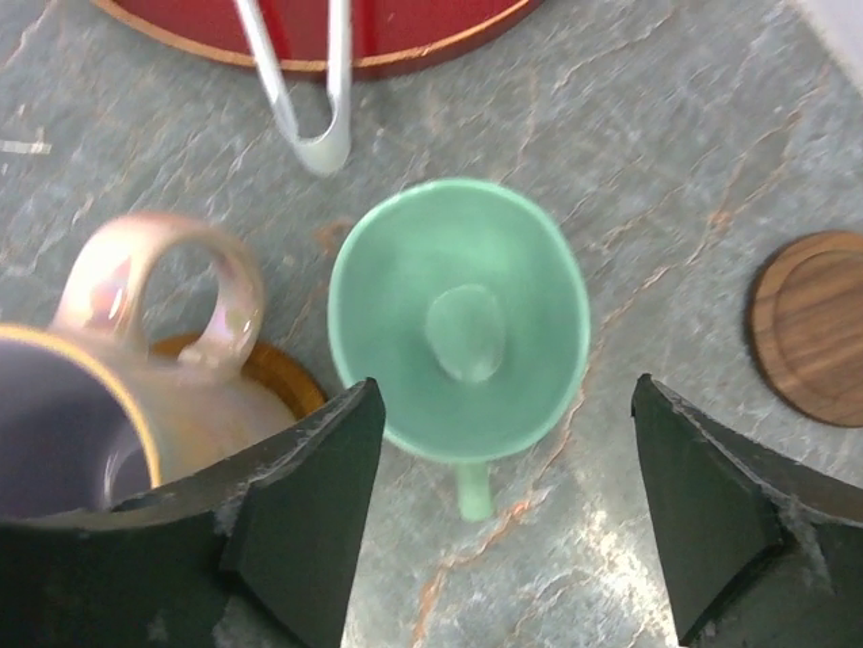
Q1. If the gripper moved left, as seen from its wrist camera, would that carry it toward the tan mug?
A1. yes

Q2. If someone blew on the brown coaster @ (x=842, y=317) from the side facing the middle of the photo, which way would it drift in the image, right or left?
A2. right

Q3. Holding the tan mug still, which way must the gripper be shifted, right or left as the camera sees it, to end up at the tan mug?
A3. left

